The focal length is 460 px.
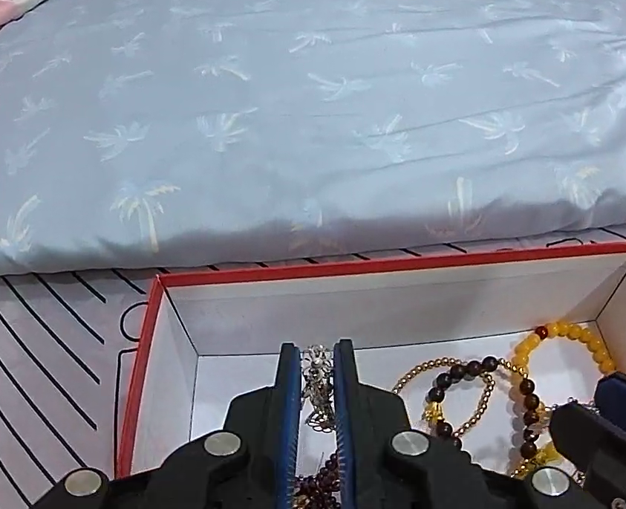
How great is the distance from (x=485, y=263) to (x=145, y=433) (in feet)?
0.490

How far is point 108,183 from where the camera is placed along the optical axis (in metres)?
0.259

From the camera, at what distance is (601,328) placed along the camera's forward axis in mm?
218

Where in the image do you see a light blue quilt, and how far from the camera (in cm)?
(353,89), 32.4 cm

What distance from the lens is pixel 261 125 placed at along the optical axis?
0.294 metres

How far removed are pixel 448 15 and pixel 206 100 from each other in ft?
0.974

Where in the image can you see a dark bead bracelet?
[471,371]

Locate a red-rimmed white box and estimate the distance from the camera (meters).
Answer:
(390, 267), 0.183 meters

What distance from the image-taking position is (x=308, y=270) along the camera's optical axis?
0.182m

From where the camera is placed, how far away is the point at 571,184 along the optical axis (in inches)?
9.84

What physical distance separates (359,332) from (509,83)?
256 millimetres

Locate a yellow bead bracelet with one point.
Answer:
(568,334)

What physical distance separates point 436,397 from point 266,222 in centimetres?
12.3

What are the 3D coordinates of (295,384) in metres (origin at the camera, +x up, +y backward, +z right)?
(-0.031, -0.104, -0.004)

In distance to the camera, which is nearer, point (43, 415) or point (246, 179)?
point (43, 415)

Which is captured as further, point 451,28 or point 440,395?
point 451,28

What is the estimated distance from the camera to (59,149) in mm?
285

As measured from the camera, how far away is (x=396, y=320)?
208mm

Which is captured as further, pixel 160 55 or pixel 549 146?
pixel 160 55

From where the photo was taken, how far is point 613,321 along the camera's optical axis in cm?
20.7

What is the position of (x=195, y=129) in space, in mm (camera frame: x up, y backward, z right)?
(84, -293, -79)
